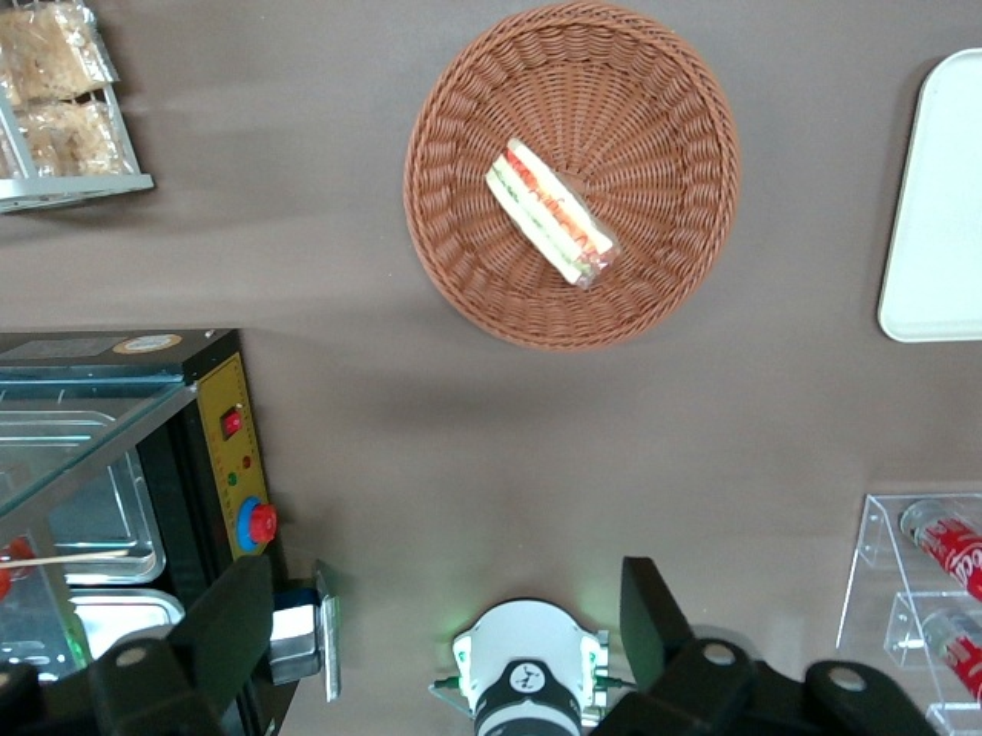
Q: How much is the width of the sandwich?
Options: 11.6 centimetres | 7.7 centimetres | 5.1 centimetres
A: 5.1 centimetres
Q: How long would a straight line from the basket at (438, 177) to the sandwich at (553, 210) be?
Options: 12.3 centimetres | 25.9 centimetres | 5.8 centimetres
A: 12.3 centimetres
